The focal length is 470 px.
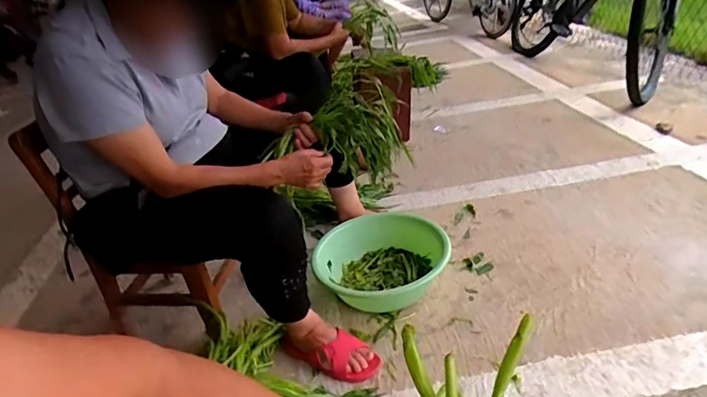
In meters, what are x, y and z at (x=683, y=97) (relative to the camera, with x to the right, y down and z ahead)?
(1.508, -0.464, 2.162)

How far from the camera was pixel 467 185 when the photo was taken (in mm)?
1672

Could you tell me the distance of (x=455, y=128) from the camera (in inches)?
84.36

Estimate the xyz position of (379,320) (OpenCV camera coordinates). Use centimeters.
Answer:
(6.4, 30.4, 118.1)

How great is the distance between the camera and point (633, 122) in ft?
6.521

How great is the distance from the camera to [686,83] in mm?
2297

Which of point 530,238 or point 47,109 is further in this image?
point 530,238

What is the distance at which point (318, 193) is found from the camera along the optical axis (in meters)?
1.541

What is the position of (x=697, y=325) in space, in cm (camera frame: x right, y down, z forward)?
(76.7, 28.4, 105.7)

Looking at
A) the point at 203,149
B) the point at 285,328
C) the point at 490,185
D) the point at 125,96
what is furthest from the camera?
the point at 490,185

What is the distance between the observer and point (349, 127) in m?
1.108

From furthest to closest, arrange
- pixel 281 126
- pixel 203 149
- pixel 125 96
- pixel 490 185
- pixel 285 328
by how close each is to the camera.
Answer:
pixel 490 185, pixel 281 126, pixel 285 328, pixel 203 149, pixel 125 96

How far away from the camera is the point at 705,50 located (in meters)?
2.315

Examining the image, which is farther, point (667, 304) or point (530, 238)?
point (530, 238)

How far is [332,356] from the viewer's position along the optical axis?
104.7cm

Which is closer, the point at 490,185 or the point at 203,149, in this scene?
the point at 203,149

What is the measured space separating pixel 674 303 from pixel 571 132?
0.993 metres

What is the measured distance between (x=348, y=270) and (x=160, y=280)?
1.890 feet

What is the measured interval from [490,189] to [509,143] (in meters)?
0.388

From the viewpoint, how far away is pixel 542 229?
1396mm

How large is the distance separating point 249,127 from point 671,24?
205.7 cm

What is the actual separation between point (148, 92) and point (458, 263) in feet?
2.912

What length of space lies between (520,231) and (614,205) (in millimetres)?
348
